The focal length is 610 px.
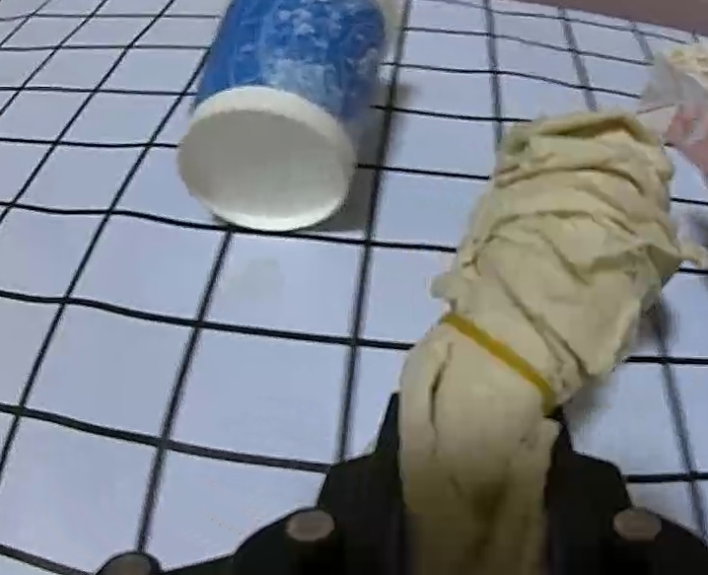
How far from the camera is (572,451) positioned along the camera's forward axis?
0.306 feet

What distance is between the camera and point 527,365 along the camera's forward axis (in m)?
0.10

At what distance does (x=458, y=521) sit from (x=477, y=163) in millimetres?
157

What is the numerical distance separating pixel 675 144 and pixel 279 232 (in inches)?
6.71

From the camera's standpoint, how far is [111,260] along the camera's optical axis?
0.18m

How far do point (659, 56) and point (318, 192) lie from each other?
0.532 feet

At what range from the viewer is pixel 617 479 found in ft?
0.28

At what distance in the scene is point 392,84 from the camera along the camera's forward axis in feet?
0.83

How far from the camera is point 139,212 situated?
19.8 cm

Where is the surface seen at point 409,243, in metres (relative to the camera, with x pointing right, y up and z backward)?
(0.018, 0.014, -0.191)

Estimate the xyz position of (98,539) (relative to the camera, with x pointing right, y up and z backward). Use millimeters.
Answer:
(-64, -59, -127)

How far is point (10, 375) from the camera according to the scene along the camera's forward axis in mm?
155

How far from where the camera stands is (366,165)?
217 millimetres

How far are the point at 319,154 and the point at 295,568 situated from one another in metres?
0.12

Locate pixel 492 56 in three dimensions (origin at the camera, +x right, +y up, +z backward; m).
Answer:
(0.064, 0.112, -0.272)

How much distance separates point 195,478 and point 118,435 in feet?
0.08

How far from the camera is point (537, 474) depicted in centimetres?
9.0

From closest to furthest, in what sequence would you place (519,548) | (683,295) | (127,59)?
(519,548)
(683,295)
(127,59)

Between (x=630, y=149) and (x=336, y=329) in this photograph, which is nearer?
(x=630, y=149)

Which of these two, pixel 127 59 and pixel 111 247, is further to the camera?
pixel 127 59

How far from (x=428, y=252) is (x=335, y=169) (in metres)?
0.04

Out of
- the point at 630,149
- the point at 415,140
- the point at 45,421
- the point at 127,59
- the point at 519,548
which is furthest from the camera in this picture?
the point at 127,59

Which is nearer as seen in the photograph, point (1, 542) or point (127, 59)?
point (1, 542)
